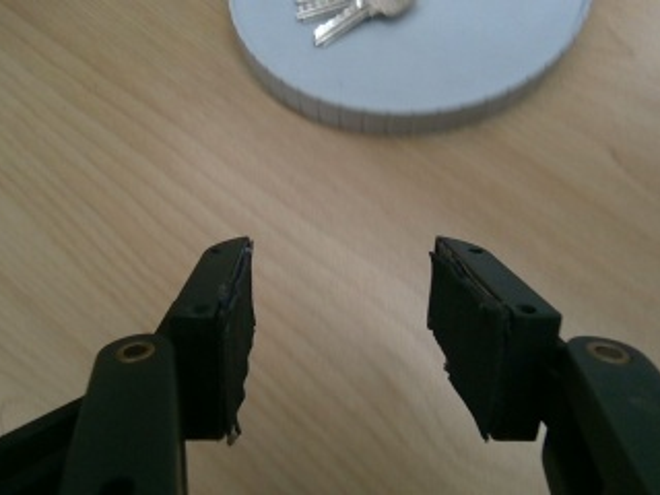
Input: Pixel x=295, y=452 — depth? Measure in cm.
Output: 15.7 cm.
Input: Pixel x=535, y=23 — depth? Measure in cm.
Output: 20.0 cm.
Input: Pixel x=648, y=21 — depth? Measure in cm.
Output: 21.1 cm.
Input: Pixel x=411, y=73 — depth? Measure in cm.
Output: 19.2 cm.
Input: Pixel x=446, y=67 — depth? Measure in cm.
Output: 19.3 cm.
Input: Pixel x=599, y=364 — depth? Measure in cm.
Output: 6.6 cm.
